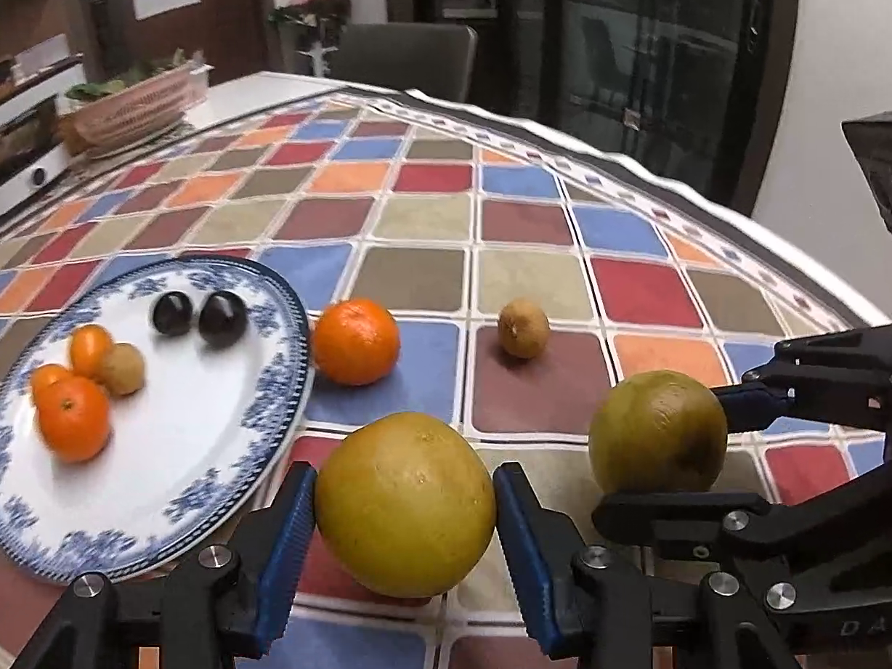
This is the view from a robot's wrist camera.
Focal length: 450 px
Q1. Which horizontal direction in the camera image points from the small brown fruit located at (524,329) toward the orange located at (356,342): right or left?
A1. left

Q2. If the rule is 'grab the large yellow round fruit located at (407,505) unless it is closer to the camera than the small brown fruit located at (524,329)', should the large yellow round fruit located at (407,505) be grabbed?
A2. no

Q3. If a horizontal line sweeps down the photo from its top edge, which would it touch first, the large yellow round fruit located at (407,505) or the small brown fruit located at (524,329)?
A3. the small brown fruit

Q4. If a cord tied at the lens exactly reached the large yellow round fruit located at (407,505), would it be too short for the orange located at (356,342)?
A4. yes

Q5. If this photo were rotated a quarter turn clockwise, would the small brown fruit located at (524,329) end up above or below the orange located at (356,342)?
A5. below

